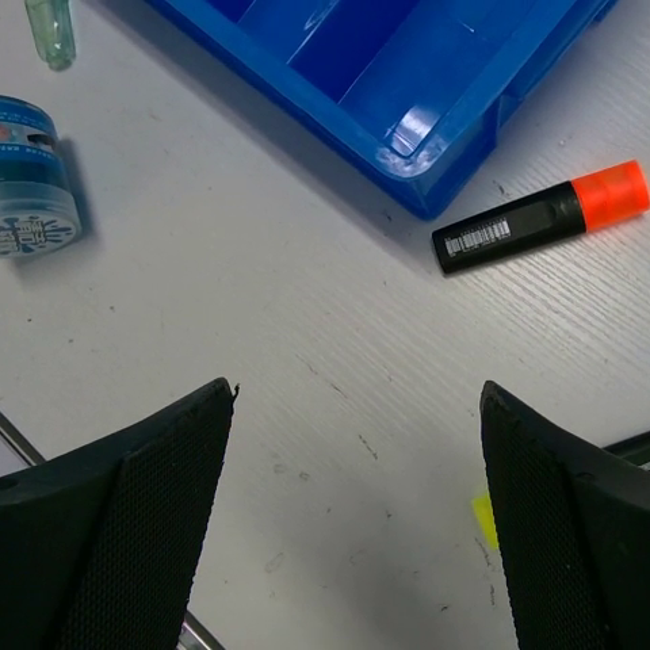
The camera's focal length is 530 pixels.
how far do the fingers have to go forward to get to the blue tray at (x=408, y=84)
About 20.5 centimeters.
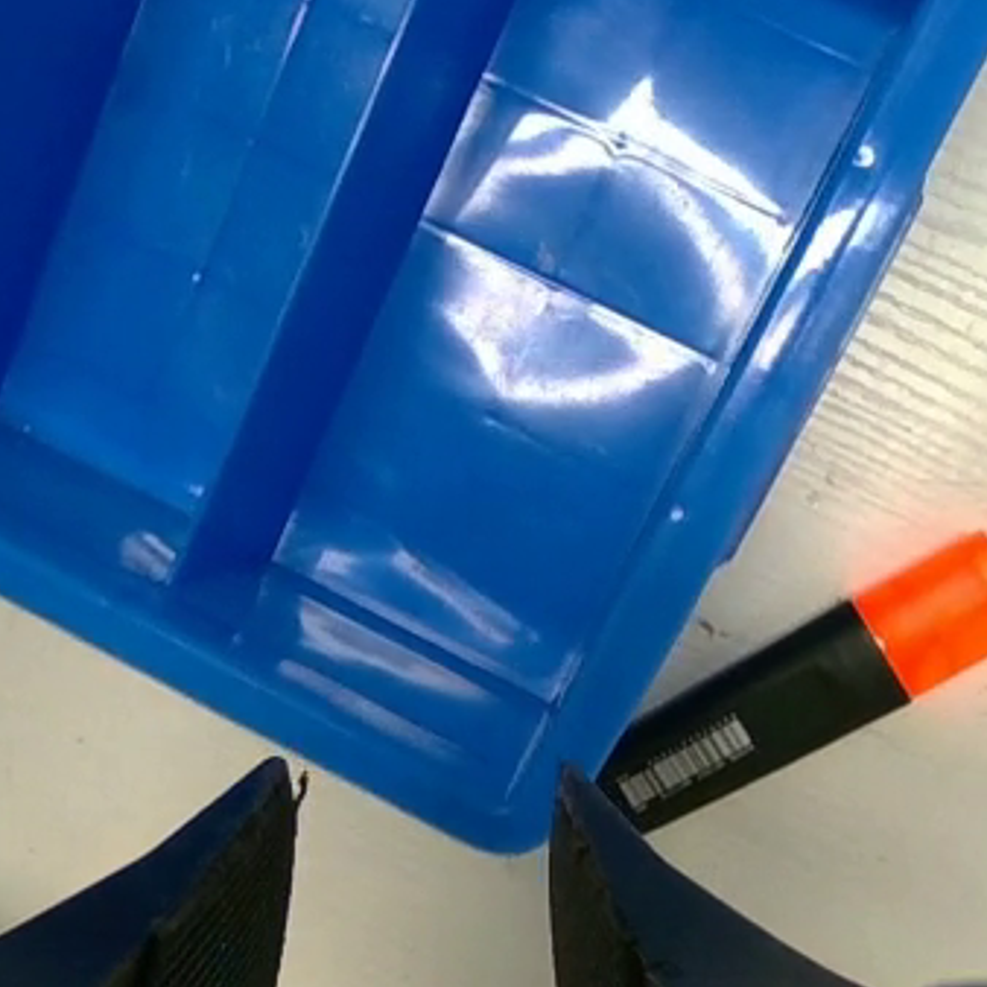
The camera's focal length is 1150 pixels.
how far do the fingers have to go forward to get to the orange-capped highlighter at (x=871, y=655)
About 8.0 centimeters.
